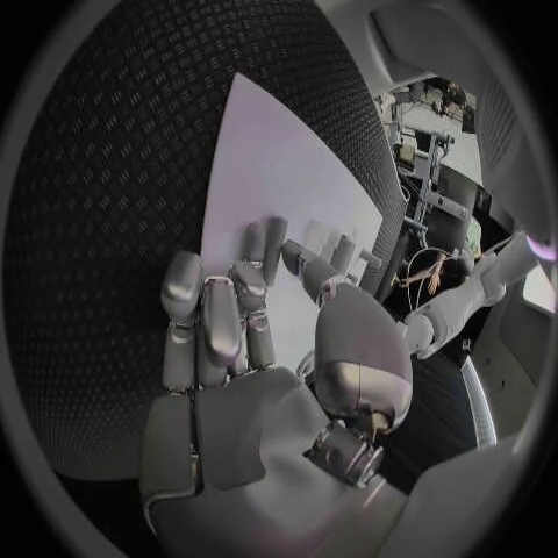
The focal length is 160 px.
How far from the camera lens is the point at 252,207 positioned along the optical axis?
0.115 m

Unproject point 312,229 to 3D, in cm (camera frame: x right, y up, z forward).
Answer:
(4.1, 4.3, 16.8)

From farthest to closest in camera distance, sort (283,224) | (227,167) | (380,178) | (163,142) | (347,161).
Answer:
1. (380,178)
2. (347,161)
3. (283,224)
4. (227,167)
5. (163,142)

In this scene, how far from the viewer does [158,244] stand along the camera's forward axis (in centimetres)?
8.6

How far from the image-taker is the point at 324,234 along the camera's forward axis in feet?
0.583

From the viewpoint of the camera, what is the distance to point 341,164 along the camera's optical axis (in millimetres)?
160

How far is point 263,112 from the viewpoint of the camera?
0.289 feet

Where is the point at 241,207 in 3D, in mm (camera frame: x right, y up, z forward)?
(-25, 42, 109)

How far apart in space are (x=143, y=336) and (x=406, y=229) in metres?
1.667

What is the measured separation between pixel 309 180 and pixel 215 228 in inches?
3.83

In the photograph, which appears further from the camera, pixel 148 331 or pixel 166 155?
pixel 148 331

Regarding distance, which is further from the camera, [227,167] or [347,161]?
[347,161]

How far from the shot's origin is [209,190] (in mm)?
90

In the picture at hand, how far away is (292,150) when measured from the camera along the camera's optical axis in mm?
116

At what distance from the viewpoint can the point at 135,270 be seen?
3.16 inches

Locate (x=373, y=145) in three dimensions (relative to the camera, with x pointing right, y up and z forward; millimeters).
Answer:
(165, 177, 194)

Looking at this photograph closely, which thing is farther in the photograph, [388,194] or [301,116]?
[388,194]

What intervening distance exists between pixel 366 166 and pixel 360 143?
0.136 feet

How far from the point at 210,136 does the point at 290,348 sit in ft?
0.821

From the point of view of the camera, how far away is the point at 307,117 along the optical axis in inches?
4.36

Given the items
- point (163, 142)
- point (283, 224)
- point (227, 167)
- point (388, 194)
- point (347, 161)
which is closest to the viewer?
point (163, 142)

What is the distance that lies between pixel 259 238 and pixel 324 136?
112mm

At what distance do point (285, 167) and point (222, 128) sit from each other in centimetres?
5.8
